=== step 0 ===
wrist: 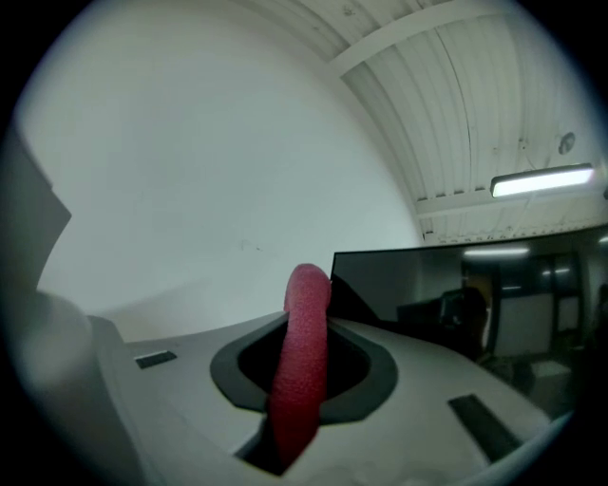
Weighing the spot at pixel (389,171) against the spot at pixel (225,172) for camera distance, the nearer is the spot at pixel (225,172).
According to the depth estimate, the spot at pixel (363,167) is 51.2 centimeters from the camera.
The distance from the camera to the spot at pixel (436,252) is 6.6 centimeters.
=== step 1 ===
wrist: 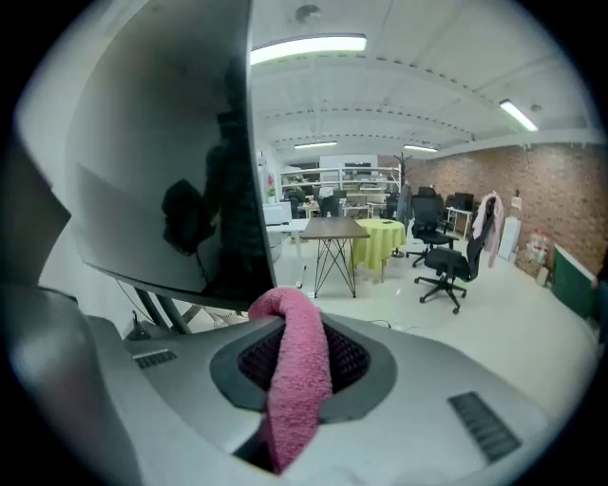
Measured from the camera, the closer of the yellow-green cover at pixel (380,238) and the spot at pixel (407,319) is the spot at pixel (407,319).
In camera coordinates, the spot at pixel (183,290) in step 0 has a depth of 13.9 centimeters.
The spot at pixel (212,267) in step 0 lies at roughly 16.6 centimeters from the camera.
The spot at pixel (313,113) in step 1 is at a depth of 242.6 centimeters.
